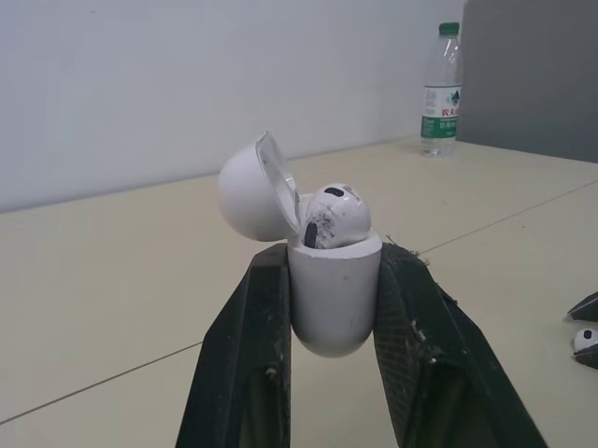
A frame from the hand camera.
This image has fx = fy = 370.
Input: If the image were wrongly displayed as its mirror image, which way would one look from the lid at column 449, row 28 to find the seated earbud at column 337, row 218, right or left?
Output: right
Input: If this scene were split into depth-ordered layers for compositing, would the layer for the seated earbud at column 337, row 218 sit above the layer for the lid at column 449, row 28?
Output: yes
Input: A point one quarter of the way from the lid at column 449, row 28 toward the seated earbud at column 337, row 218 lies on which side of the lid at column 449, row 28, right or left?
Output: left
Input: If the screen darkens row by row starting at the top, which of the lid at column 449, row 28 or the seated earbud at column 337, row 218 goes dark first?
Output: the lid
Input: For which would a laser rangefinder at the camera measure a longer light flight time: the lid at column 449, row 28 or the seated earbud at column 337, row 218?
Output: the lid
